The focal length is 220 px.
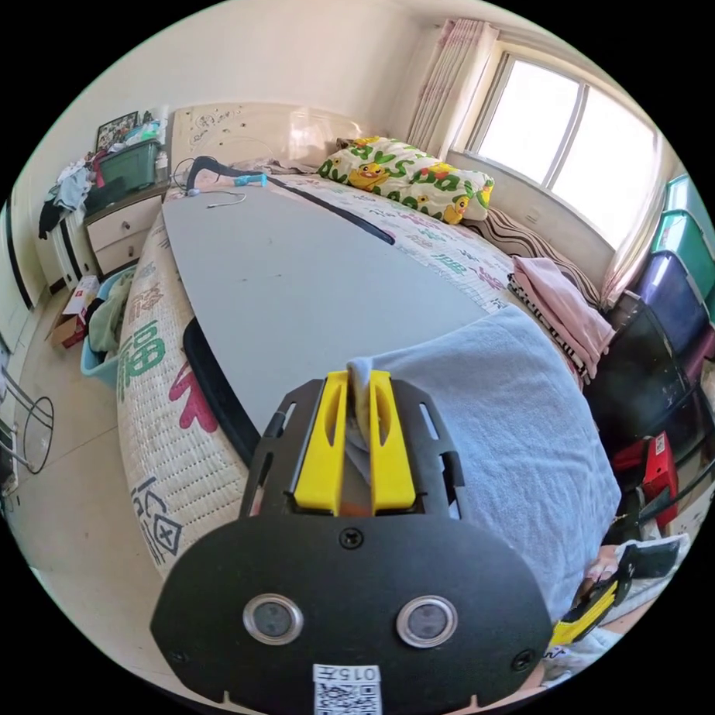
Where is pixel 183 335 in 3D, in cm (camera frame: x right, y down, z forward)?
(-23.8, -3.4, 24.2)

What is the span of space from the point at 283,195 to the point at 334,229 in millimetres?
530

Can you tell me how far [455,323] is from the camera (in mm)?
383

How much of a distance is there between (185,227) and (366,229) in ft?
1.884

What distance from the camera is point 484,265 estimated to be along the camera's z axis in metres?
0.758

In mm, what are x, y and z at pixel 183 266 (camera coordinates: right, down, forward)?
(-348, -188, 331)

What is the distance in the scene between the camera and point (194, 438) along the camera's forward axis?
17.4 centimetres

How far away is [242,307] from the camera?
285 mm

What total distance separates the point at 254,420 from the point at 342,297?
23.5 centimetres

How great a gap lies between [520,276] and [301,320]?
0.764m

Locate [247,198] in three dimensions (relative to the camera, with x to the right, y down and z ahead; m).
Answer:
(-0.471, -0.690, 0.725)

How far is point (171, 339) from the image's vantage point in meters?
0.239

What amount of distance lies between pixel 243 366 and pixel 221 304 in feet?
0.415

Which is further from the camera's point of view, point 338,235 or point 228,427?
point 338,235

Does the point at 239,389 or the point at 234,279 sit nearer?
the point at 239,389

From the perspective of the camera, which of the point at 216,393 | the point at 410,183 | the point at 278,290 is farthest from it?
the point at 410,183

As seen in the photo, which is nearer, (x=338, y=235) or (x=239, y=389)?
(x=239, y=389)

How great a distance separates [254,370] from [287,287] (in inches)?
6.68

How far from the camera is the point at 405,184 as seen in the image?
1.181m

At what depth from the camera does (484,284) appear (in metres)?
0.615

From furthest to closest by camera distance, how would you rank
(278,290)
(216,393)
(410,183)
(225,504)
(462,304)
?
(410,183)
(462,304)
(278,290)
(216,393)
(225,504)

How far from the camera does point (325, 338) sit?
0.912 ft

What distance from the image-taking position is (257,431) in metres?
0.187
